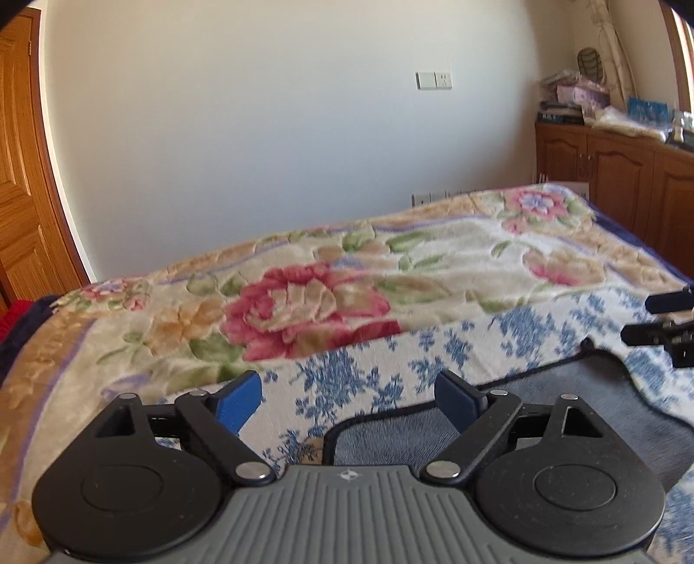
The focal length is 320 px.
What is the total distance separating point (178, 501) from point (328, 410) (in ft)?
0.84

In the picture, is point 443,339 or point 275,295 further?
point 275,295

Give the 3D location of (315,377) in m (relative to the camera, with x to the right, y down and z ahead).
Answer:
(-0.036, 0.082, 0.333)

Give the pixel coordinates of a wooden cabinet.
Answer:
(616, 174)

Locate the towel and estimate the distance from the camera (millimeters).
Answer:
[531, 383], 263 millimeters

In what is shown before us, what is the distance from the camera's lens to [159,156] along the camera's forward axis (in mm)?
1185

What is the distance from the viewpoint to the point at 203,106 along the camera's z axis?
112.1cm

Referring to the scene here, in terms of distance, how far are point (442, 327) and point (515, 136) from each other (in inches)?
61.32

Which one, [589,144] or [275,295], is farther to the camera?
[589,144]

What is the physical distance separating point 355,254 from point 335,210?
0.91 meters

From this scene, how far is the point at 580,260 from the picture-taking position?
482mm

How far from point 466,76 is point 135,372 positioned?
5.544 ft

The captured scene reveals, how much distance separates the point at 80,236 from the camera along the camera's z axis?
4.149 feet

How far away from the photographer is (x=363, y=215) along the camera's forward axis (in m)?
1.50

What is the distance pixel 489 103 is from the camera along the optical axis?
1.28 metres

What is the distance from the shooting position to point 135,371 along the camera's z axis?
16.01 inches

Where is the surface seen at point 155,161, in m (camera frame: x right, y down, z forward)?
(-0.897, -0.641, 1.191)

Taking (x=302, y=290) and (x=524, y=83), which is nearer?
(x=302, y=290)

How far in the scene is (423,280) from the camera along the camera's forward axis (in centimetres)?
51.7

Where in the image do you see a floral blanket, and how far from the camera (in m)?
[304, 300], 0.521 m
